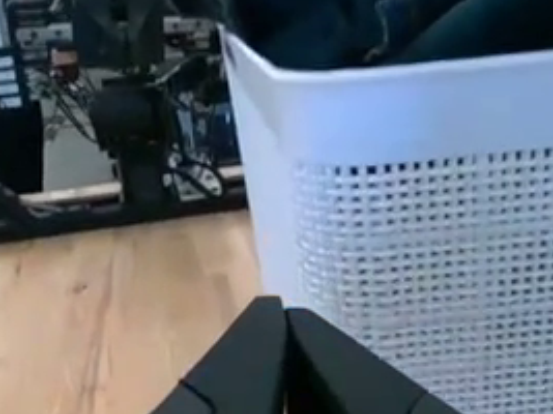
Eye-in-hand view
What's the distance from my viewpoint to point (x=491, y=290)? 20.3 cm.
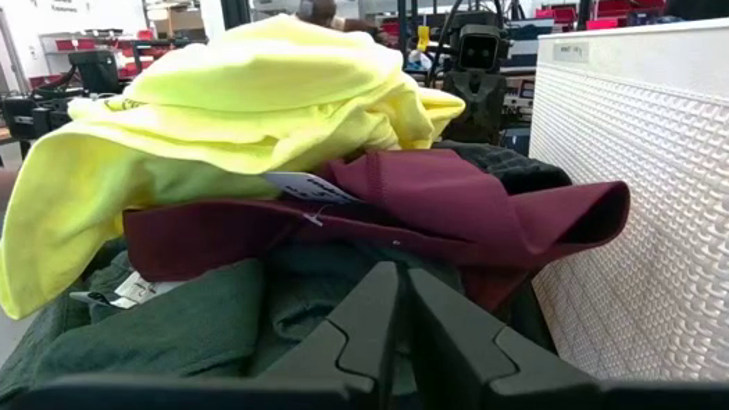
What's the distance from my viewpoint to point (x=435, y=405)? 8.4 cm.
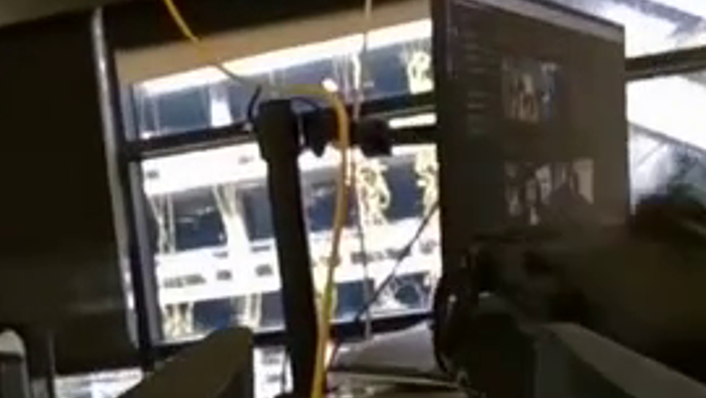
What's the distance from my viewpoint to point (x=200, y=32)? 329.2 cm.
